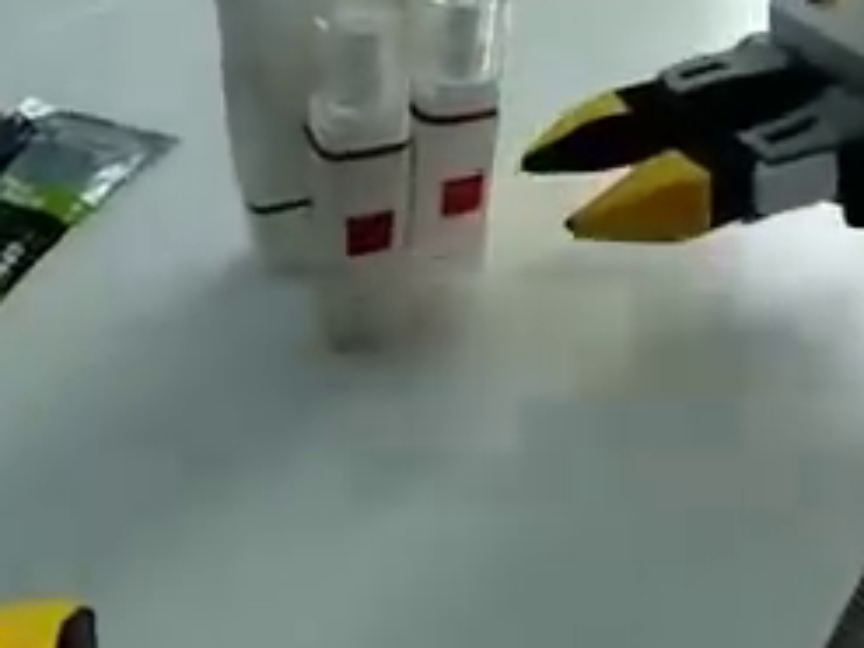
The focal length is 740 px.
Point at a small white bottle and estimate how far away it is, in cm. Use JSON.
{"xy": [358, 110], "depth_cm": 19.9}
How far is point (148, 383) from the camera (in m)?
0.229
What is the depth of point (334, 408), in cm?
23.6
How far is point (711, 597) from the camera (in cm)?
20.3
